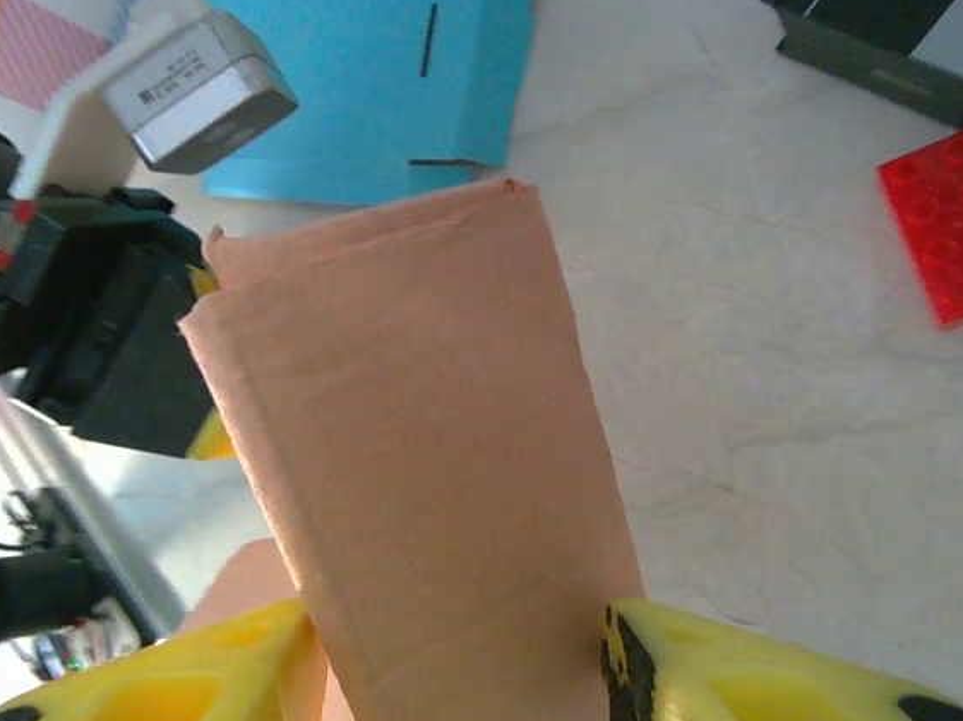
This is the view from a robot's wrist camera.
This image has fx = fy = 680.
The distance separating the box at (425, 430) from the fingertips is 0.030 m.
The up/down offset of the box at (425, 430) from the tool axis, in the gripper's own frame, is 0.029 m up.
